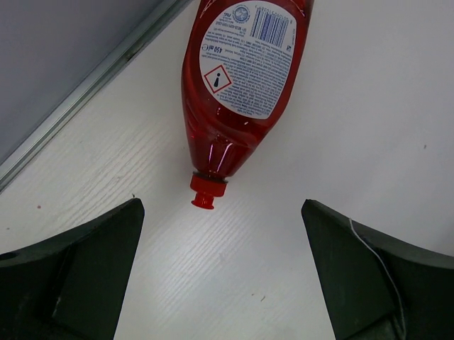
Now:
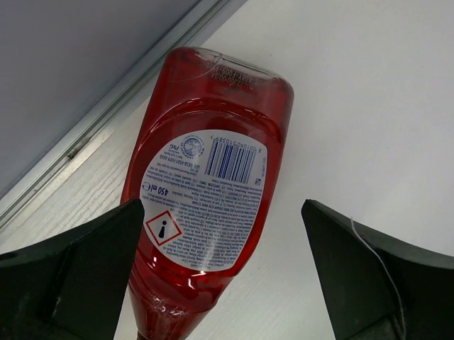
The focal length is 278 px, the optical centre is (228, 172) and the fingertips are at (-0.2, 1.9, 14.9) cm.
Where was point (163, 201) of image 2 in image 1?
[218, 57]
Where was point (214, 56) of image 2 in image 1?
out of view
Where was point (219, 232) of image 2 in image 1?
[259, 85]
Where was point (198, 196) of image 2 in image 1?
[245, 53]
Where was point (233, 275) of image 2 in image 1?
[269, 126]
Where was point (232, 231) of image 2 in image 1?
[269, 86]
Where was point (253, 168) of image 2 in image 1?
[286, 36]
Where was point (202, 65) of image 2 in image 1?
out of view
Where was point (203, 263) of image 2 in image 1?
[246, 109]
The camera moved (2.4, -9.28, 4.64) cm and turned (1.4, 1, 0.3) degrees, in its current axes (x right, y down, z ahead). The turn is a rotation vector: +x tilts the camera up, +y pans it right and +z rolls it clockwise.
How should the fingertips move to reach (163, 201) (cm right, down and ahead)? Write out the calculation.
Match in image 1: (218, 57)
Lens distortion: small
With the camera's turn undone = (218, 57) rotated by (-1.4, -1, -0.3) degrees = (213, 65)
Disparity in y = 65 - 201 = -136 px
Pixels from centre = 65 - 172 = -107 px
Depth = (focal length * move down - pixels from centre * move ahead) / disparity = (278 * (-9.28) - (-107) * 4.64) / (-136) = (-2579.84 - (-496.48)) / (-136) = -2083.36 / (-136) = 15.3 cm
Right of the camera = (x - centre x) * depth / focal length = (163 - 228) * 15.3 / 278 = -3.6 cm
Down from the camera = (y - centre y) * depth / focal length = (201 - 172) * 15.3 / 278 = 1.6 cm
From the fingertips = (right, down, depth) - fingertips = (-3.6, 1.6, 15.3) - (-0.2, 1.9, 14.9) = (-3.4, -0.3, 0.4) cm
Between the fingers? maybe
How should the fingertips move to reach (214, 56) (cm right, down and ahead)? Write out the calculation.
Match in image 1: out of view, so can't triangulate
Depth ~ 16.0 cm
Right of the camera = (x - centre x) * depth / focal length = (214 - 228) * 16.0 / 278 = -0.8 cm
Down from the camera = (y - centre y) * depth / focal length = (56 - 172) * 16.0 / 278 = -6.7 cm
From the fingertips = (right, down, depth) - fingertips = (-0.8, -6.7, 16.0) - (-0.2, 1.9, 14.9) = (-0.6, -8.6, 1.1) cm
Between the fingers? no
